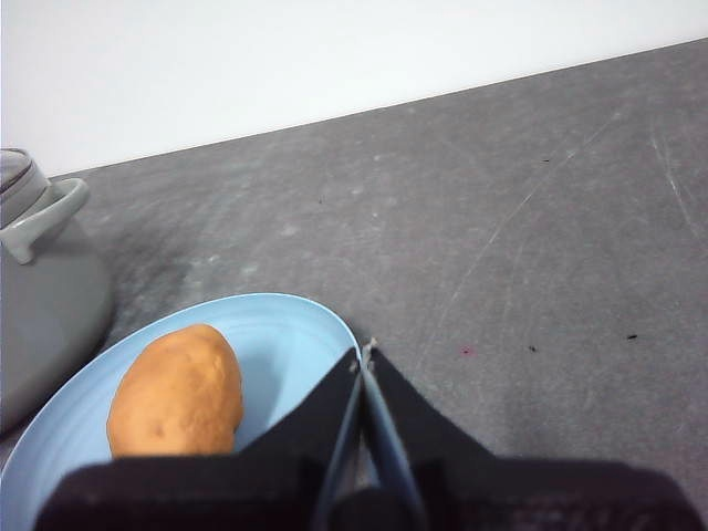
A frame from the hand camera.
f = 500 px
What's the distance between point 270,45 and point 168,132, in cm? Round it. Estimated: 22 centimeters.
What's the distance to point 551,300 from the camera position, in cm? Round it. About 31 centimeters.
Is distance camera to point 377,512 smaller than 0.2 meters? Yes
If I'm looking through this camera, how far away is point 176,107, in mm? 764 millimeters or so.
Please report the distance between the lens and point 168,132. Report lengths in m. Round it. It's about 0.79 meters away.
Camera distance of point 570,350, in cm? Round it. Looks like 27 centimeters.
